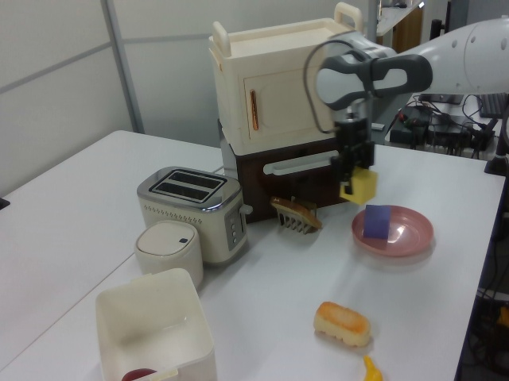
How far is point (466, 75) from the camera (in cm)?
72.9
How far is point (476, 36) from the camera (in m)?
0.71
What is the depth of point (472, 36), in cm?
71.6
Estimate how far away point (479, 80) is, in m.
0.72
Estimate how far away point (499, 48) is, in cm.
67.5
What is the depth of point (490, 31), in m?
0.69
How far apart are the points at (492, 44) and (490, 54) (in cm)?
1.3
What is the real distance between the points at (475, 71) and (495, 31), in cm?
5.8
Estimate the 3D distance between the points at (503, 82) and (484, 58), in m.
0.04
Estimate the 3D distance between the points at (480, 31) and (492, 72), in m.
0.07
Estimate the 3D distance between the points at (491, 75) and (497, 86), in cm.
2.1
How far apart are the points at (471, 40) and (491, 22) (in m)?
0.04
